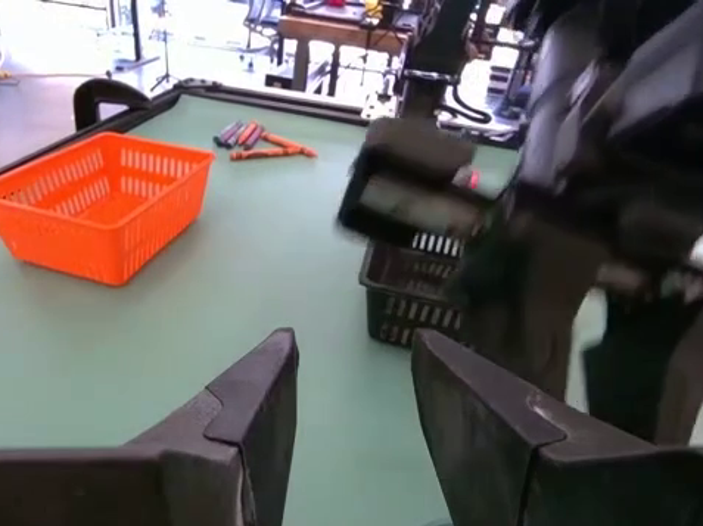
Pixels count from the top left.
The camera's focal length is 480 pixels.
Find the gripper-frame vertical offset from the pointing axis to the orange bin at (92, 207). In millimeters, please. down: 43 mm
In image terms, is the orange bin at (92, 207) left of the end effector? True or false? true
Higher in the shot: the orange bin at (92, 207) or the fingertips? the orange bin at (92, 207)
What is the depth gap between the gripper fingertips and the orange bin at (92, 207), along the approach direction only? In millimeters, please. 341 mm
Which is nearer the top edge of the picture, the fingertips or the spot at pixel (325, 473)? the fingertips
